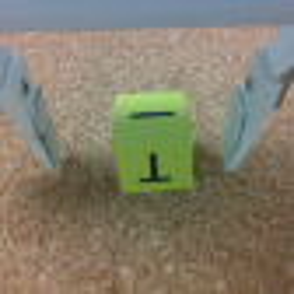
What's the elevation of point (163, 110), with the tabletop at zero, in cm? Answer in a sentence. It's 3.5 cm up.
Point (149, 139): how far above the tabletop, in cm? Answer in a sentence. Its height is 3.4 cm.
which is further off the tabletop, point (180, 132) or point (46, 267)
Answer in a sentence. Point (180, 132) is higher.
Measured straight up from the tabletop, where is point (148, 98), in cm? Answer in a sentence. It's 3.5 cm up.
